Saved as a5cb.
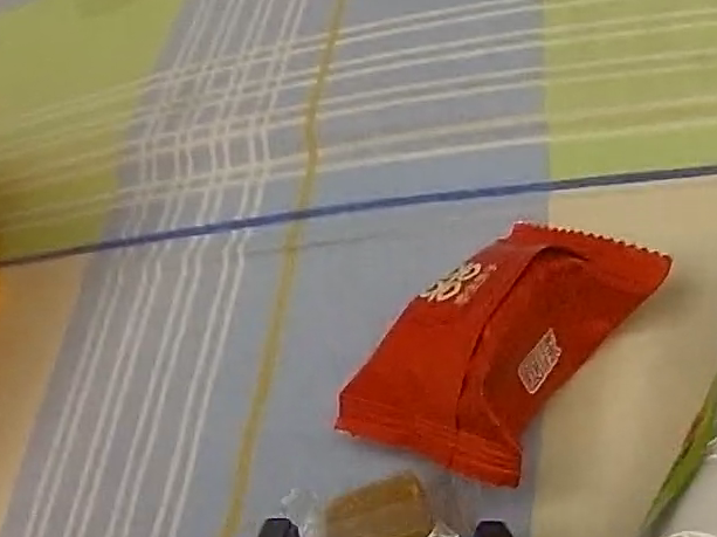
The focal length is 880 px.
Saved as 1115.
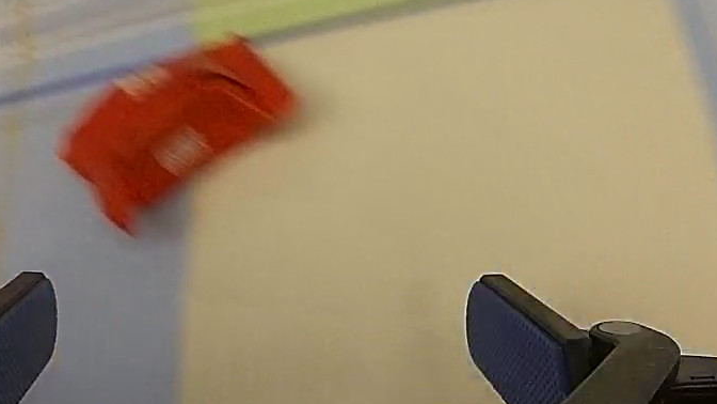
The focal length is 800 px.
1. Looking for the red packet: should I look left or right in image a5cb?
Right.
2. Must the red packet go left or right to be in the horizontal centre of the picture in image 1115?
Right.
